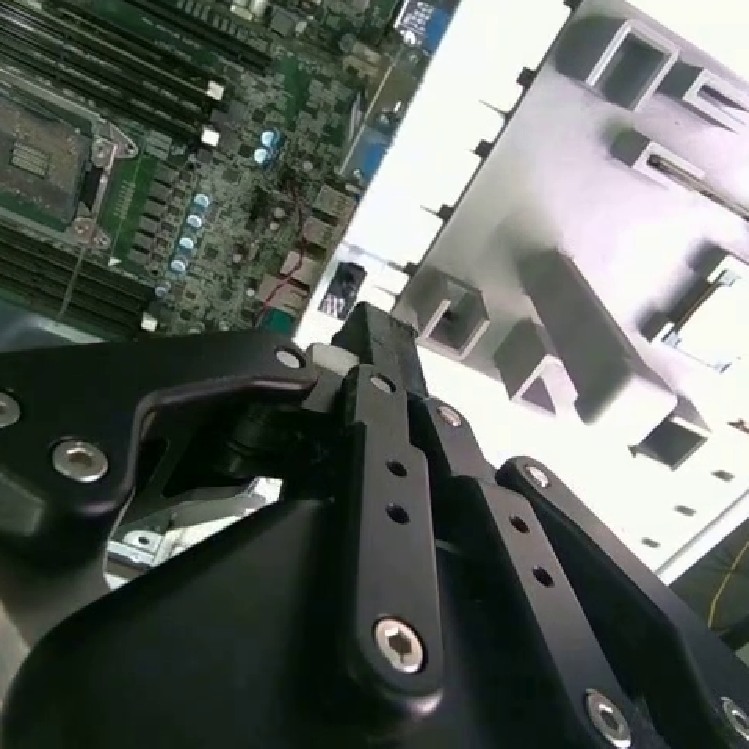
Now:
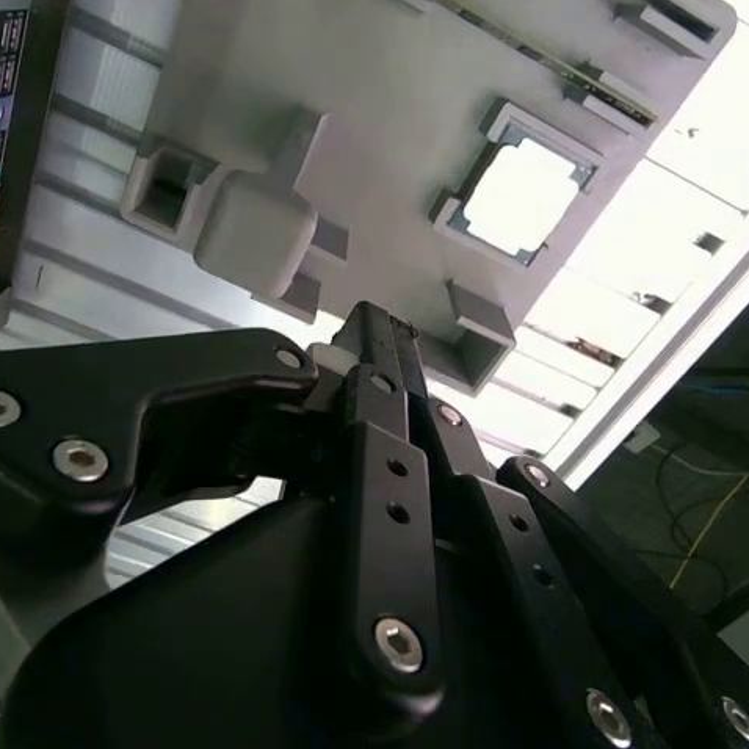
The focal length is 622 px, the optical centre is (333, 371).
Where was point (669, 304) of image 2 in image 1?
out of view
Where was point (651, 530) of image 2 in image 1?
hidden
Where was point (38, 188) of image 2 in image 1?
hidden
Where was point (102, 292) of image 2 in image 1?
hidden
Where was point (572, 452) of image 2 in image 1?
[720, 513]
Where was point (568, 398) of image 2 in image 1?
[724, 467]
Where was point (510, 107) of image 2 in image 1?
[730, 258]
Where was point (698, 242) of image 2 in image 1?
out of view
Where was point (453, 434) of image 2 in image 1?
on the gripper
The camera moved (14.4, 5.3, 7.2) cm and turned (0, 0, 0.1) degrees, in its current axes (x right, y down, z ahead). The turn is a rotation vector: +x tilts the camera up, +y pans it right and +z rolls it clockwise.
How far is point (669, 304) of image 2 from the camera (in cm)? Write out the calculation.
Match in image 1: out of view, so can't triangulate
Estimated depth ~ 34.0 cm
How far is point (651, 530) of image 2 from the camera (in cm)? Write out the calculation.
Match in image 1: hidden, so can't triangulate
Estimated depth ~ 155.6 cm
